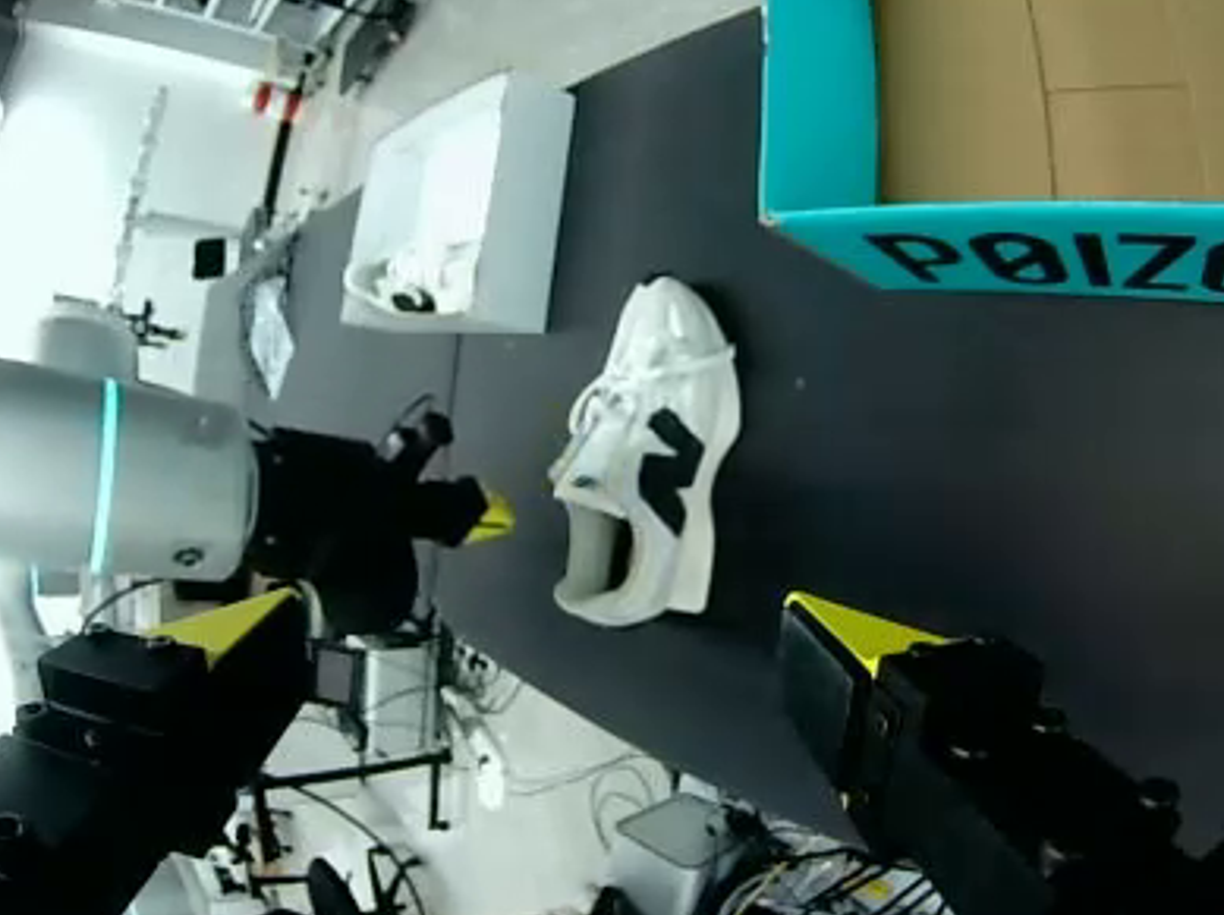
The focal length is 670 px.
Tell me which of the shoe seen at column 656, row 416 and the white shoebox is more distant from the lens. the white shoebox
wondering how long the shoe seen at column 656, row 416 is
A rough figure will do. 0.28m
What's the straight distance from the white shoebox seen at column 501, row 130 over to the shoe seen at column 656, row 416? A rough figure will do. 0.38m
